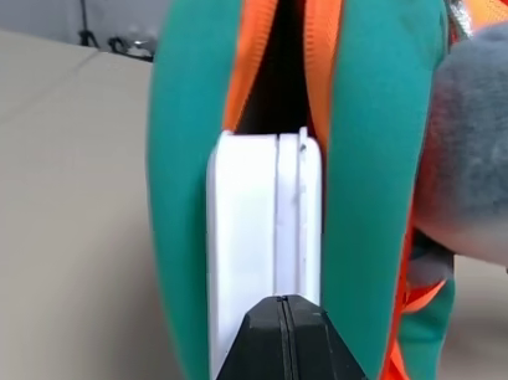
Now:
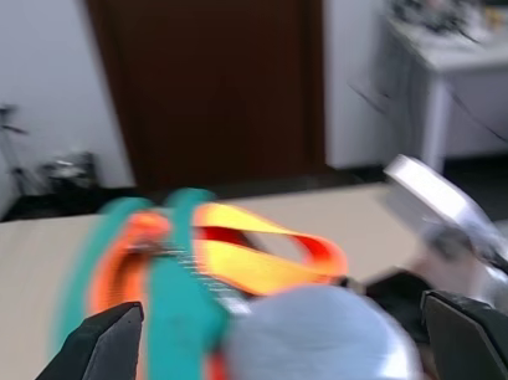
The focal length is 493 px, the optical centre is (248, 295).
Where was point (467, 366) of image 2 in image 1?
on the gripper
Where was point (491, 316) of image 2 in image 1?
on the gripper
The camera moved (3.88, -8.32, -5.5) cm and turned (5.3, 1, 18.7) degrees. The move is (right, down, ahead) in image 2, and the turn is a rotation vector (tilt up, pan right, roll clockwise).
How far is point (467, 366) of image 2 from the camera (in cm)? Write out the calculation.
Match in image 1: it moves with the camera, so can't triangulate
Depth ~ 9.9 cm
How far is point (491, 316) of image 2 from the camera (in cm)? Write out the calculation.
Match in image 1: it moves with the camera, so can't triangulate
Depth ~ 10.0 cm
